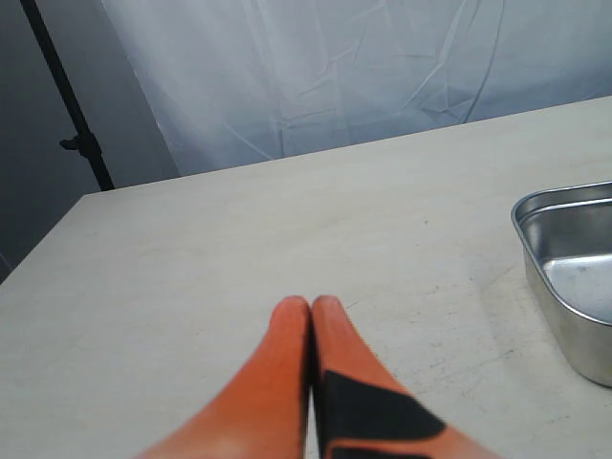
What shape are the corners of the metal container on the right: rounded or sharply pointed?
Rounded
the depth at the spot at pixel <227, 154> in centimeters? Answer in a sentence.
The spot at pixel <227, 154> has a depth from the camera of 81 cm.
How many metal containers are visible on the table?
One
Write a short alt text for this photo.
An orange and black gripper reaches over a pale table with a shiny metal container at the right edge.
What's the z-distance of the spot located at <564, 325> from the camera in centimeters? Answer in a sentence.
In camera coordinates, the spot located at <564, 325> has a depth of 29 cm.
I need to know: is the spot at pixel <238, 320> over 20 cm from the camera? (Y/N)
Y
